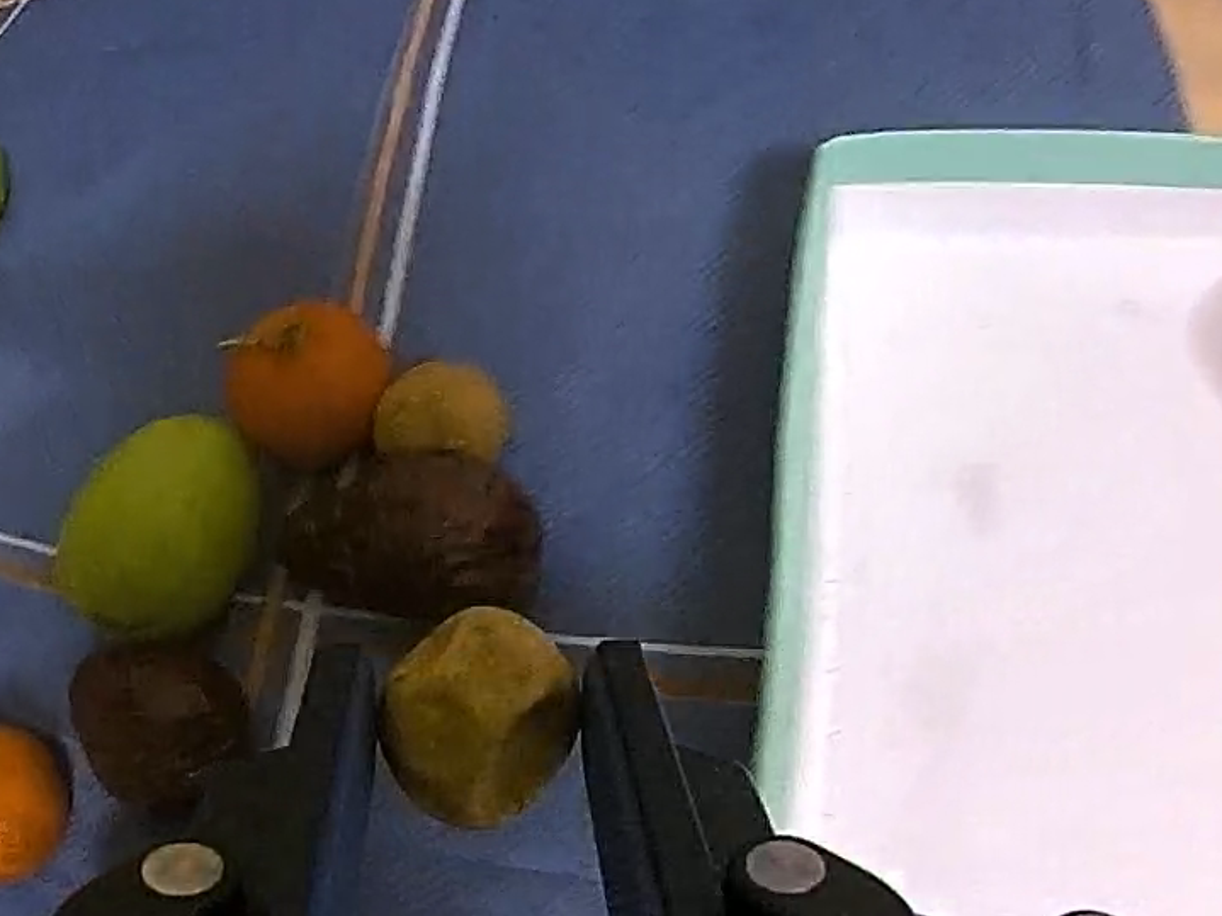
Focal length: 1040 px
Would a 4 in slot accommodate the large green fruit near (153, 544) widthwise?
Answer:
Yes.
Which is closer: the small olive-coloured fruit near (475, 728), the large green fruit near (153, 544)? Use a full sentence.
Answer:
For the small olive-coloured fruit near (475, 728) versus the large green fruit near (153, 544), closer to the camera is the small olive-coloured fruit.
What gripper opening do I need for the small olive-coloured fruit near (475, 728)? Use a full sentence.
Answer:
The real-world width of the small olive-coloured fruit near (475, 728) is close to 2.5 cm.
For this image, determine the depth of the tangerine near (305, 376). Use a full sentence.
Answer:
From the lens, the tangerine near (305, 376) is about 21.2 cm away.
